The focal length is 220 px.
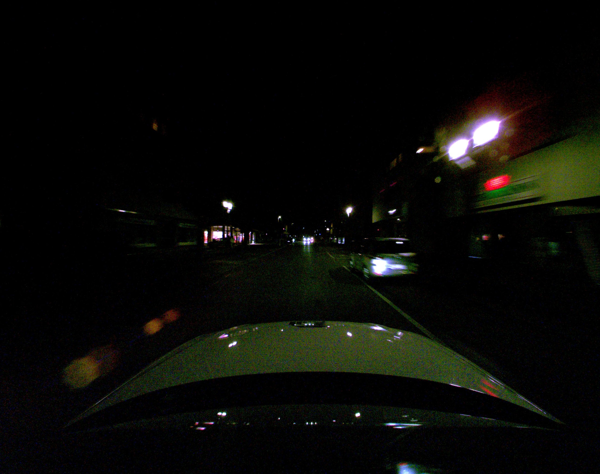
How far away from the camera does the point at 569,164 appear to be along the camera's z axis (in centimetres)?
633

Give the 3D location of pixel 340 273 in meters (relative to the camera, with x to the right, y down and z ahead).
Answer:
(1.55, 1.57, 9.54)

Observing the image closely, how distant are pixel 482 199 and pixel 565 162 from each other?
2.82m

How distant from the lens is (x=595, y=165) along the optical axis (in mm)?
5742

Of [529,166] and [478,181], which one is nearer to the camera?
[529,166]

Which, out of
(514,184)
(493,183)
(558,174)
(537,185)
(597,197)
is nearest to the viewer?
(597,197)

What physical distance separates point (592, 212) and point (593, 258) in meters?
1.23

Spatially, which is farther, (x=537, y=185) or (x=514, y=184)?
(x=514, y=184)

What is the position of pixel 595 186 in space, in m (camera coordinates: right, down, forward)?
(7.45, -1.24, 5.74)

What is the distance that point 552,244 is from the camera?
6823 mm

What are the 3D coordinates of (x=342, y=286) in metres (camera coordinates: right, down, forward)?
(1.19, 1.57, 7.05)

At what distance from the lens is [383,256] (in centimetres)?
705

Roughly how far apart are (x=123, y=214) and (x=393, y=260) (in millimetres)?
17374

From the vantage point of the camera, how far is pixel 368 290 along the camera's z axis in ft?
21.4

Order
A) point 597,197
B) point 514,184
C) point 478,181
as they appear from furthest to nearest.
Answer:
point 478,181, point 514,184, point 597,197

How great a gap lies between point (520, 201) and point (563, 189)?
49.8 inches

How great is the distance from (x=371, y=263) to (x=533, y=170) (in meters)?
6.13

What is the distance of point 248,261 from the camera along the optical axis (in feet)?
47.1

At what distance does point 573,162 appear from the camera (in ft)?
20.4

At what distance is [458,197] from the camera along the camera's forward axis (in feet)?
35.8

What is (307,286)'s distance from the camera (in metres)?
6.92

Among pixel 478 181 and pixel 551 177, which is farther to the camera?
pixel 478 181

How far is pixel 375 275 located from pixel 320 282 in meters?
1.78
